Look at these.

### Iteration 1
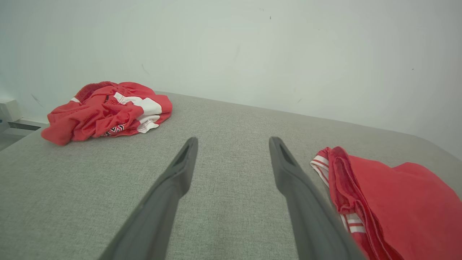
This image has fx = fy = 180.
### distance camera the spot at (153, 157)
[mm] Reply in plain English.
The depth is 256 millimetres.

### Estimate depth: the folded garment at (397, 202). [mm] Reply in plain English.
Close to 214 millimetres.


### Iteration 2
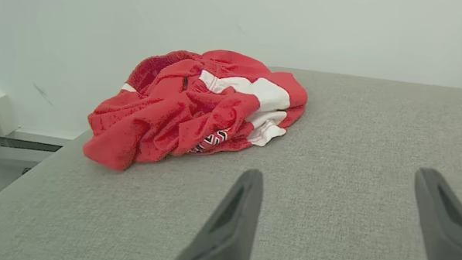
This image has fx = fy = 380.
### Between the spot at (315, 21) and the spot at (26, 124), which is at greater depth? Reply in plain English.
The spot at (26, 124), it's more distant.

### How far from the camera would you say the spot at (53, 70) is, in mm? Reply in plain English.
Maybe 920 millimetres.

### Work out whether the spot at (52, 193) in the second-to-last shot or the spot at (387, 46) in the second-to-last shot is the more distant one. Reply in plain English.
Looks like the spot at (387, 46) in the second-to-last shot.

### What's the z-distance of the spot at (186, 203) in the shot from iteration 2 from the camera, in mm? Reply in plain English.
291 millimetres or so.

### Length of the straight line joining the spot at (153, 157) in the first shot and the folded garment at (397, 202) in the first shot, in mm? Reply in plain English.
About 335 millimetres apart.

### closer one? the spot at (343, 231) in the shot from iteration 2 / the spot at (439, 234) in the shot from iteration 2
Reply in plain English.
The spot at (439, 234) in the shot from iteration 2 is nearer.

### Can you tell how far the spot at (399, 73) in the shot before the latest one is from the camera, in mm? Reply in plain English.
It's roughly 623 millimetres from the lens.

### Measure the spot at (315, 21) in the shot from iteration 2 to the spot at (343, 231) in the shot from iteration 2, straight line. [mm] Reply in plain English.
Close to 499 millimetres.

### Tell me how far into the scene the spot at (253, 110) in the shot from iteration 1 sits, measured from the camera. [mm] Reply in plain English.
It's roughly 474 millimetres from the lens.

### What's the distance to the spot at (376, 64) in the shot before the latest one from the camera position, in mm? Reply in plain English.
The spot at (376, 64) in the shot before the latest one sits about 610 millimetres away.

